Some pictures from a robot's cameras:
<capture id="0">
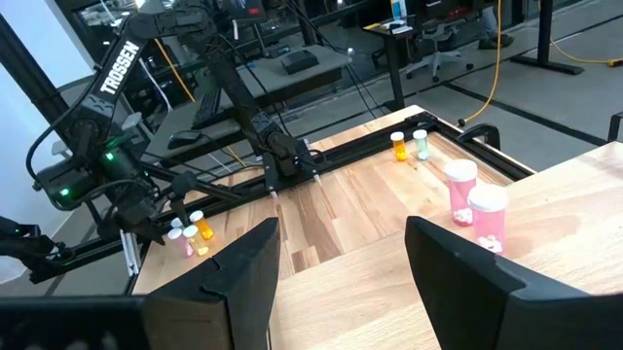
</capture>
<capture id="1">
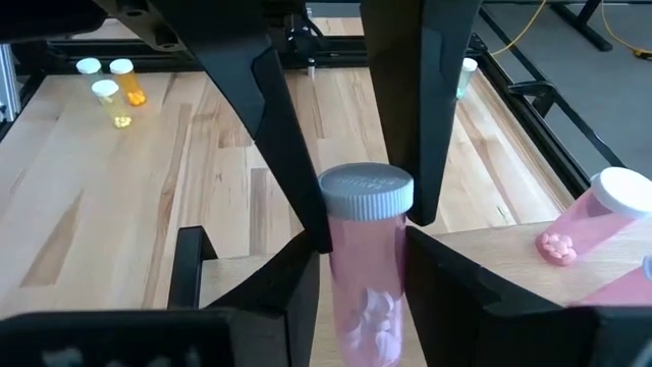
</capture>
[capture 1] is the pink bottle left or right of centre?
Right.

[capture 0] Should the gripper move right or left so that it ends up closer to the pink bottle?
Right.

